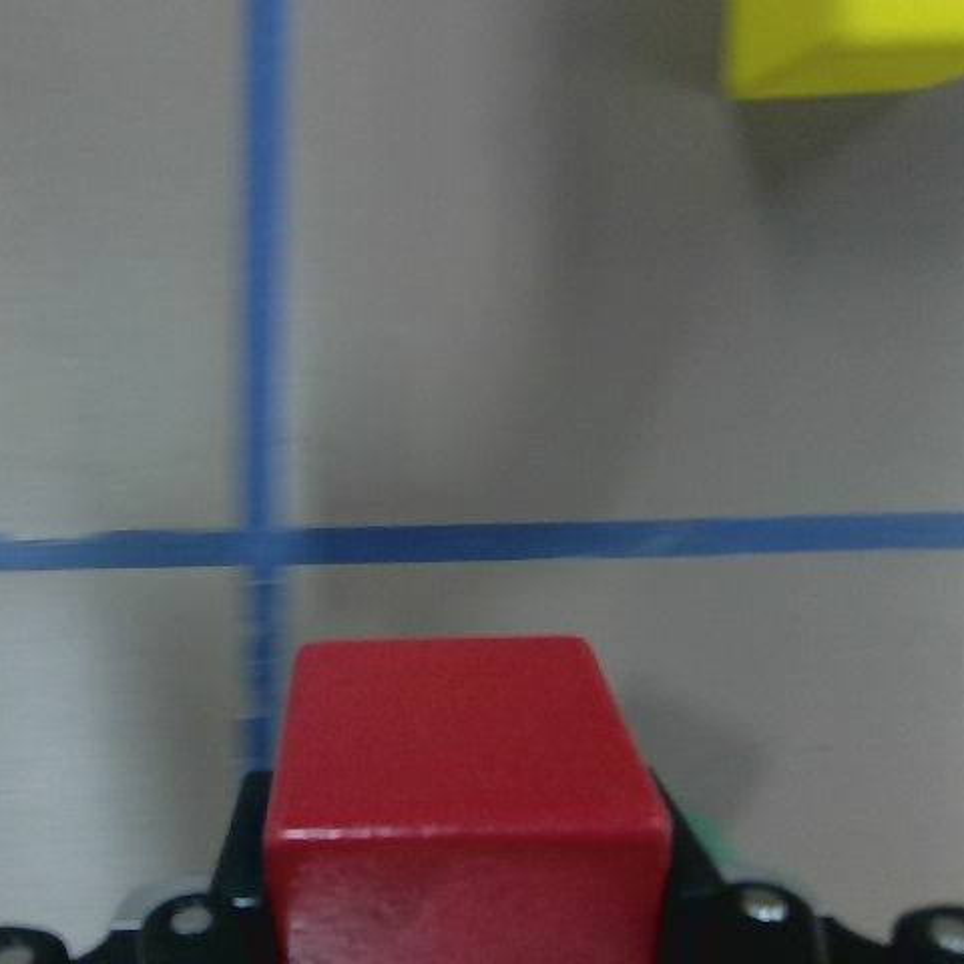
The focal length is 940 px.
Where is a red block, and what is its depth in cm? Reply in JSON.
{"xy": [468, 812], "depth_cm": 12.5}
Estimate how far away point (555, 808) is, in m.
0.126
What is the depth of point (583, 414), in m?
0.242
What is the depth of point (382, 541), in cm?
24.9
